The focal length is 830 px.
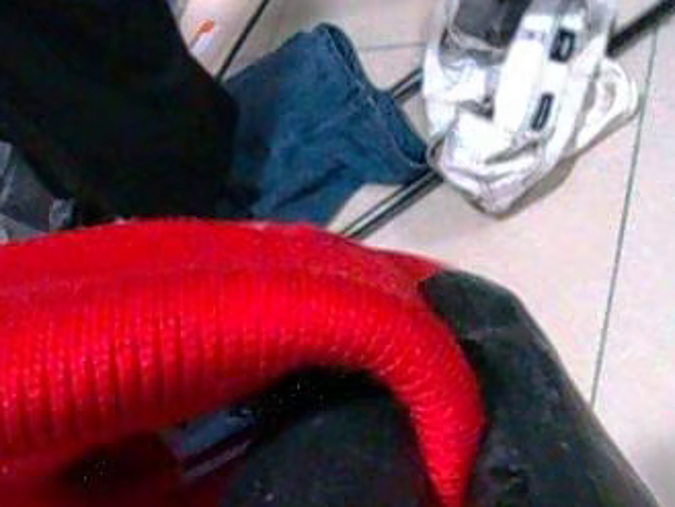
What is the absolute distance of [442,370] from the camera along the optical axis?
0.062 m

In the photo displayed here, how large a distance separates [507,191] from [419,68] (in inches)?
10.51

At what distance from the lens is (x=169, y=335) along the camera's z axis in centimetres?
6.1

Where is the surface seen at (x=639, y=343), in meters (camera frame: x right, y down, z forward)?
(0.285, 0.086, 0.783)

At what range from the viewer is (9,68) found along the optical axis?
26.73 inches

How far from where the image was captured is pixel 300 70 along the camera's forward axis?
105.5cm

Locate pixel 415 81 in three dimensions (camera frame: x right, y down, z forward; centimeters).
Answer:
(9.6, -21.4, 102.6)

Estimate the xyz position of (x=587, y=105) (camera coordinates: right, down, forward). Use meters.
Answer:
(0.265, -0.156, 0.874)

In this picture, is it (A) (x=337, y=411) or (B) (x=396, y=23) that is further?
(B) (x=396, y=23)

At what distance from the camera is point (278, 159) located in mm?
1001

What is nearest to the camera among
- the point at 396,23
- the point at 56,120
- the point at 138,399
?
the point at 138,399

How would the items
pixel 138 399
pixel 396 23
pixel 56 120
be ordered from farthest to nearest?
pixel 396 23, pixel 56 120, pixel 138 399

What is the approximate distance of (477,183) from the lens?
84.0 cm

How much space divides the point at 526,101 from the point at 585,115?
0.066 meters

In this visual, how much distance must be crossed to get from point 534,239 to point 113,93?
0.449m

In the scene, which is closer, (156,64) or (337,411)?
(337,411)

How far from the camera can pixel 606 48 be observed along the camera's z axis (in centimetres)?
91.1

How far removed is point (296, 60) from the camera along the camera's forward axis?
106.7 centimetres

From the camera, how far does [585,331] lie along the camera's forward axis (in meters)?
0.809

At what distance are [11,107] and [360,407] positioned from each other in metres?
0.692

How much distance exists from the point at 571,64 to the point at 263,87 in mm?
394

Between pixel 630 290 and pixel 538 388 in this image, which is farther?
pixel 630 290

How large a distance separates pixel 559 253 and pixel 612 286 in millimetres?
66
